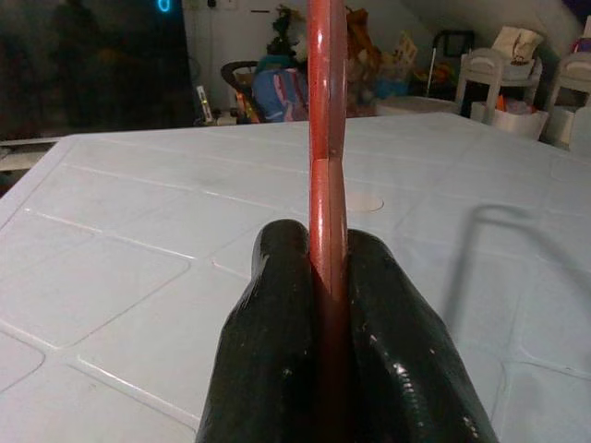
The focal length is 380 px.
Query: Estimate depth: the spot at pixel x=487, y=233. Measure in m. Round it. Reply in plain English.
Result: It's roughly 0.36 meters from the lens.
Query: Estimate depth: the spot at pixel x=519, y=178. Measure in m. Round it. Reply in plain English.
Result: It's roughly 0.49 meters from the lens.
Query: Estimate depth: the spot at pixel x=180, y=351. Measure in m. Round it. Reply in plain English.
Result: It's roughly 0.23 meters from the lens.
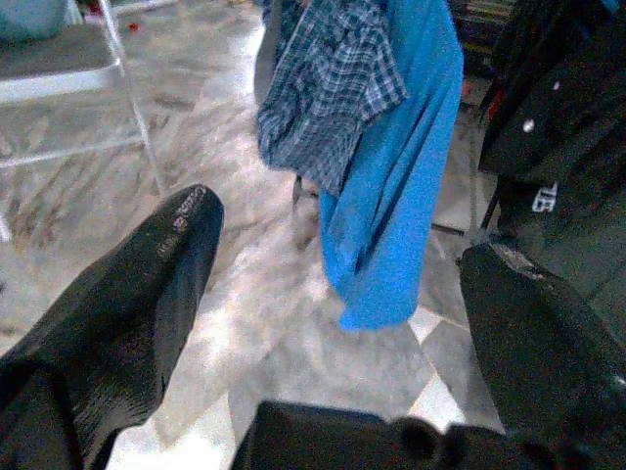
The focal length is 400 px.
Query: Estimate depth: the spot at pixel x=260, y=281. Measure in m. Round it. Reply in plain English.
Result: It's roughly 1.00 meters from the lens.
Query: Estimate depth: the spot at pixel x=118, y=214. Measure in m. Round it. Reply in plain English.
Result: It's roughly 1.12 meters from the lens.
Query: Estimate depth: the spot at pixel x=462, y=359. Measure in m. Round it. Reply in plain English.
Result: It's roughly 0.90 meters from the lens.
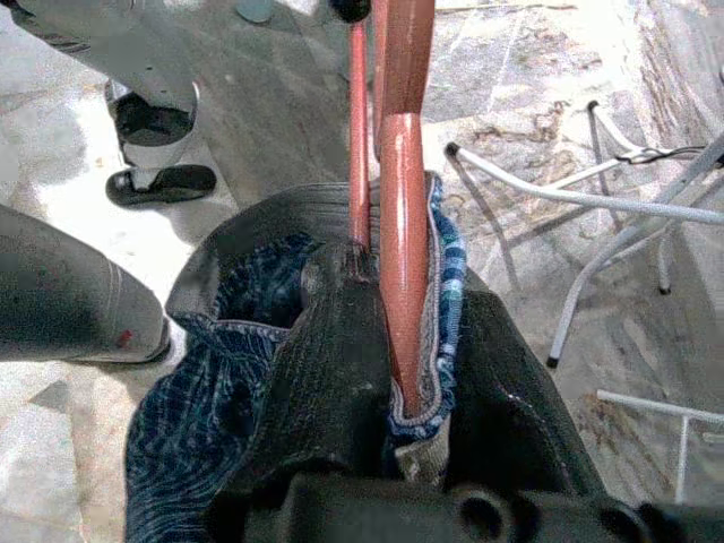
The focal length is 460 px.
Query: Estimate depth: the spot at pixel x=674, y=356. Measure in m. Round it. Reply in plain English.
Result: It's roughly 1.25 meters from the lens.
Query: Estimate depth: the spot at pixel x=629, y=371. Measure in m. Round it. Reply in plain English.
Result: It's roughly 1.17 meters from the lens.
Query: Estimate depth: the spot at pixel x=596, y=89. Measure in m. Round it. Reply in plain English.
Result: It's roughly 1.30 meters from the lens.
